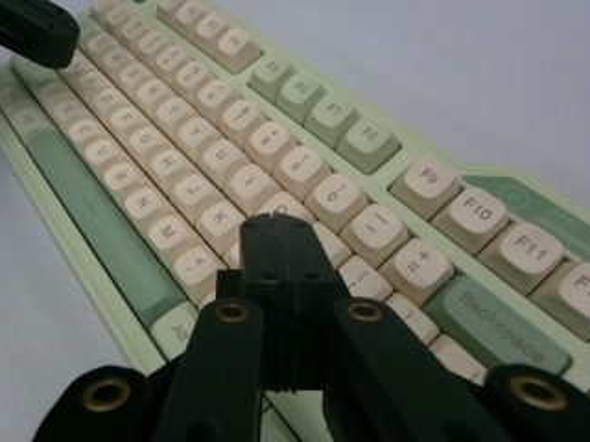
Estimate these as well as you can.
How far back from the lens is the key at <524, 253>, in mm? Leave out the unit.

124

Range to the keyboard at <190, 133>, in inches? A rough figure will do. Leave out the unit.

7

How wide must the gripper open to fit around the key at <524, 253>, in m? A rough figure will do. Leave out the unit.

0.02

